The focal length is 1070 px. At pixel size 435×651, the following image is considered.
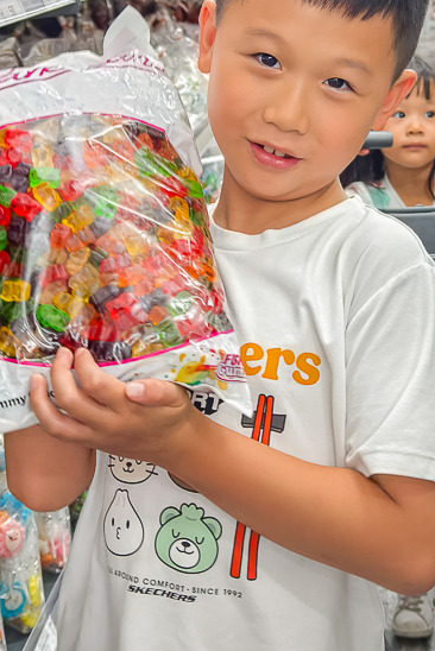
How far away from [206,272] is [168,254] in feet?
0.12

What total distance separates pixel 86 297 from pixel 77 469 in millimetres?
209

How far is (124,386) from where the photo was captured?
764 mm

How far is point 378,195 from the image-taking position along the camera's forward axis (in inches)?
91.6

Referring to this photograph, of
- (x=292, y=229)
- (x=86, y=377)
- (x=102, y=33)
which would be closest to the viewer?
(x=86, y=377)

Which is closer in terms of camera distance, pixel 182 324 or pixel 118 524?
pixel 182 324

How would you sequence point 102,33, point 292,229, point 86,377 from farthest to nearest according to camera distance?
point 102,33, point 292,229, point 86,377

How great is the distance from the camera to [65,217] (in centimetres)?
84

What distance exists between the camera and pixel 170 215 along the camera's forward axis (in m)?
0.87

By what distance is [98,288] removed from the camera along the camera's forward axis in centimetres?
83

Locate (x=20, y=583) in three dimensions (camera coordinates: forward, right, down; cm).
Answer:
(161, -29, 38)

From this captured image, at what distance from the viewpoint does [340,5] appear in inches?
33.9

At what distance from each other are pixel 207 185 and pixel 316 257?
112 centimetres

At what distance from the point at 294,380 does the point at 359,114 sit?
232mm

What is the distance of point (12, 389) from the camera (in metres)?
0.82

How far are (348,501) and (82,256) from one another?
29 cm

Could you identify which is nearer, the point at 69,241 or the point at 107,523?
the point at 69,241

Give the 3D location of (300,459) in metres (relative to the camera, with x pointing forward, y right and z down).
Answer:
(0.90, 0.07, 0.11)

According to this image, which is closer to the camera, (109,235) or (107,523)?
(109,235)

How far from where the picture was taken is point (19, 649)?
1.58 meters

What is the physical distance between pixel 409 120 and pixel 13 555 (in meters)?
1.30

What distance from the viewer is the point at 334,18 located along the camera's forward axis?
0.86 m

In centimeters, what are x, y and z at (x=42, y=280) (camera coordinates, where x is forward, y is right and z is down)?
(84, -14, -3)
